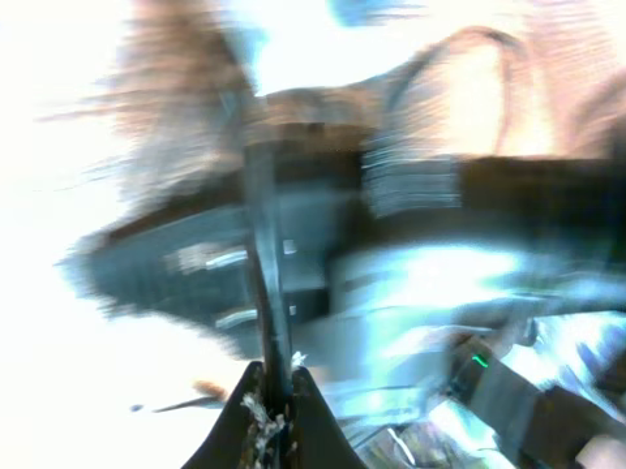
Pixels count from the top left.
[request] Estimate, in the real 3D scene, the distance from the point at (446, 55) to the point at (153, 433). Tell me briefly.
[reply] The distance is about 32.9 cm.
[request] Estimate the camera's range to the point at (153, 433). Tell me briefly.
[reply] Depth: 28.1 cm.
[request] Is the point at (545, 143) out past 97 cm from the camera?
[reply] no
[request] In terms of depth, which comes first from the camera: the point at (91, 24) or the point at (463, 61)? Tell me briefly.
[reply] Should be the point at (91, 24).
[request] How far does the camera sit from the point at (151, 384)? Tell me briefly.
[reply] Around 26.4 cm.
